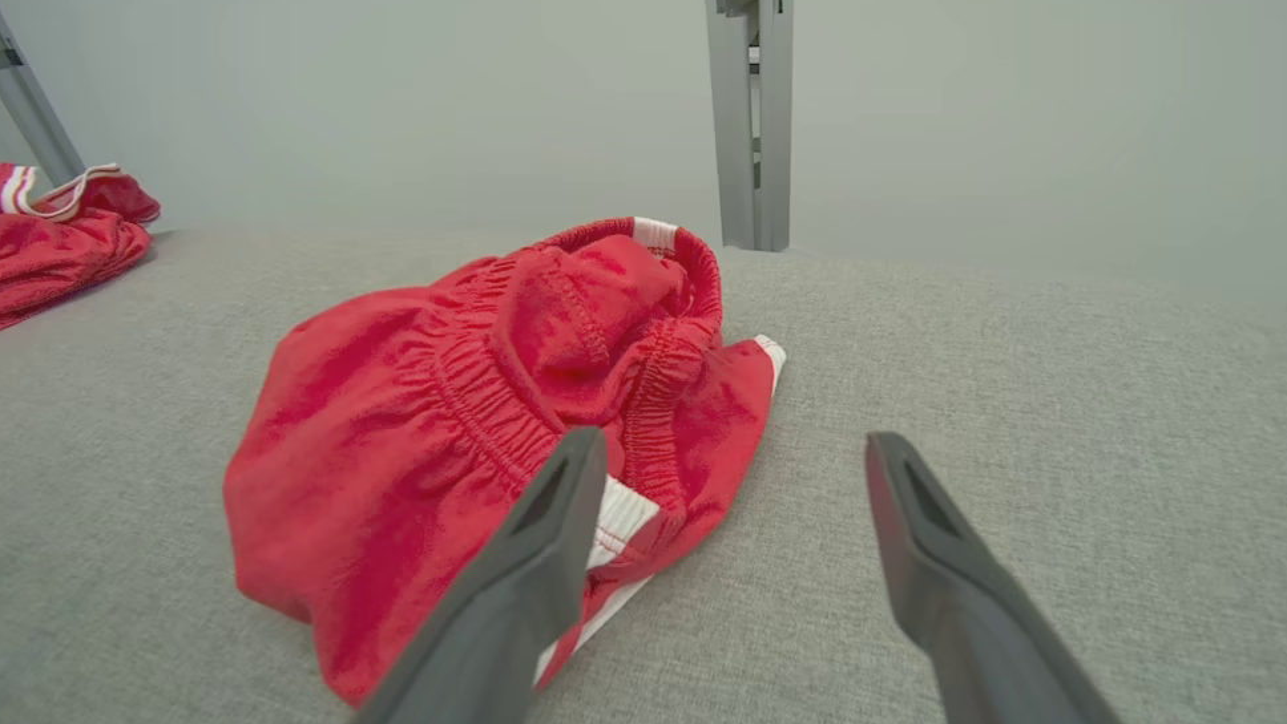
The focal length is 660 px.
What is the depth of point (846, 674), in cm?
17.8
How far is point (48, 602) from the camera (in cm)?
21.9
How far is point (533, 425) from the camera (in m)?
0.189
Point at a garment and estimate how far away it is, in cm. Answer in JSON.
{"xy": [430, 385], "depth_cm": 18.8}
